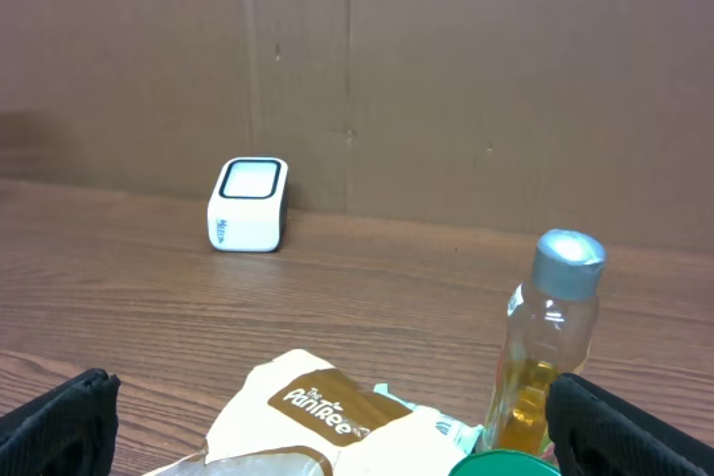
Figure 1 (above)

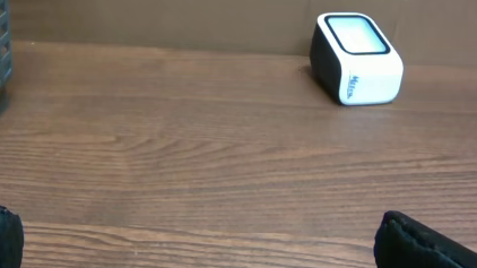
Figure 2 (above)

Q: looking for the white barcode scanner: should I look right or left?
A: right
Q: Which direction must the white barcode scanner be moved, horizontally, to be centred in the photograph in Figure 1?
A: right
